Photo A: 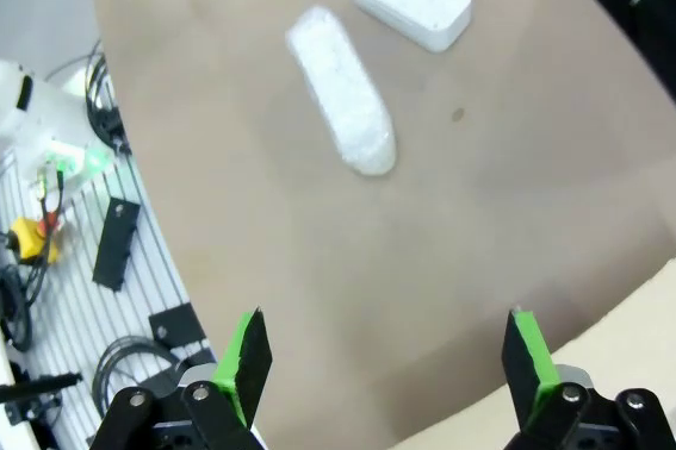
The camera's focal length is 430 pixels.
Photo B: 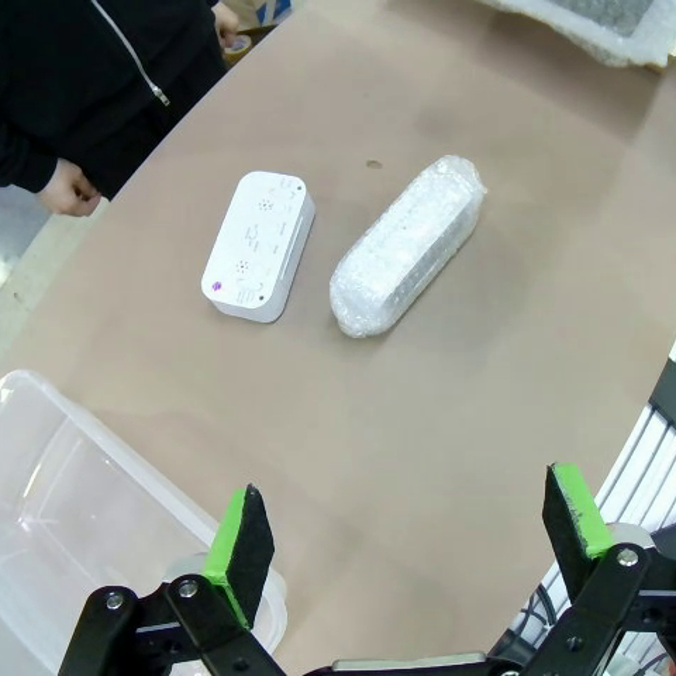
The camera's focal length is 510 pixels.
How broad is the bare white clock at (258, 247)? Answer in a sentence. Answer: Side to side, the width of the bare white clock at (258, 247) is about 3.1 inches.
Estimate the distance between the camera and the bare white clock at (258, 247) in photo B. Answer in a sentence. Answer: The bare white clock at (258, 247) in photo B lies at roughly 17.5 inches from the camera.
